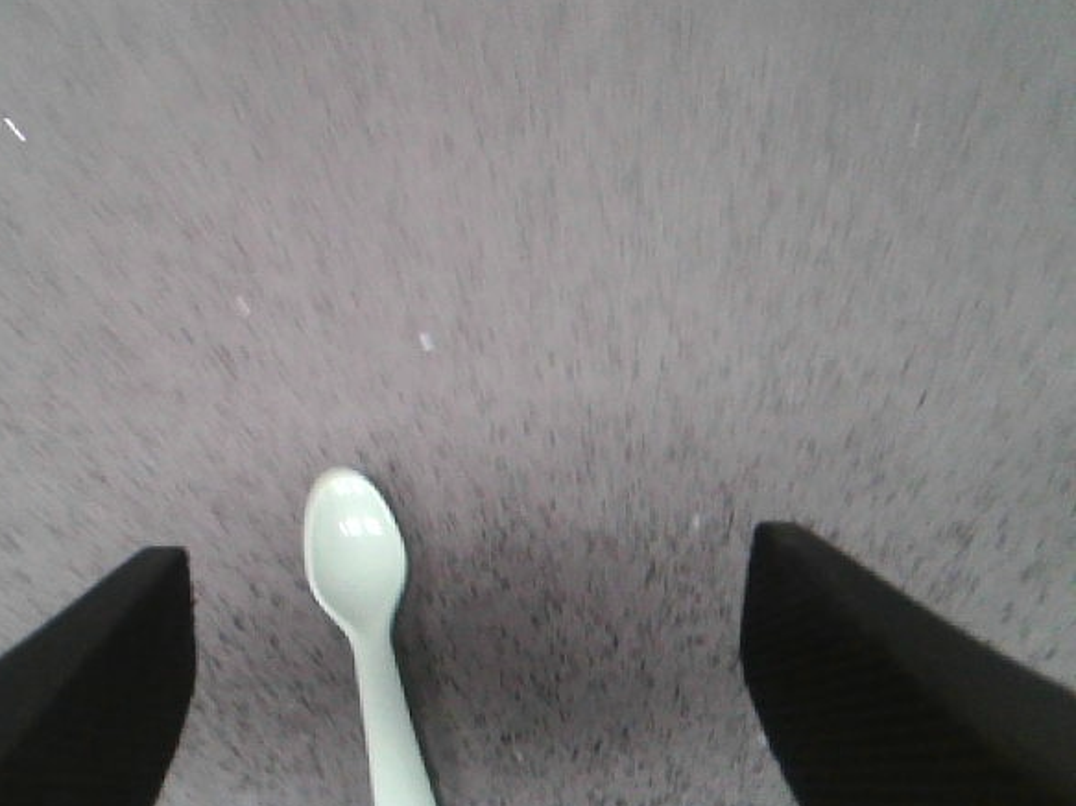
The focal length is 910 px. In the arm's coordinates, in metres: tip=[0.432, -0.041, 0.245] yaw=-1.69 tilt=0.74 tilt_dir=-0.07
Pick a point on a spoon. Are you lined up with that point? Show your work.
Spoon: pixel (357, 561)
Where the gripper would land, going straight down: (469, 666)
Gap right in the image ≈ -0.038 m
Gap up in the image ≈ 0.033 m
Image right, in the arm's axes = (cos(yaw), sin(yaw)) = (cos(-1.69), sin(-1.69)) = (-0.119, -0.993)
Image up, in the arm's axes = (-sin(yaw), cos(yaw)) = (0.993, -0.119)
Move = gap right × image right + gap up × image up = -0.038 × (-0.119, -0.993) + 0.033 × (0.993, -0.119) = (0.037, 0.034) m
Target = tip + move = (0.432, -0.041) + (0.037, 0.034) = (0.469, -0.007) m
Length of the move = √(0.037² + 0.034²) = 0.050 m
Lined up (within 0.02 m)? 0.050 ≥ 0.02, so no
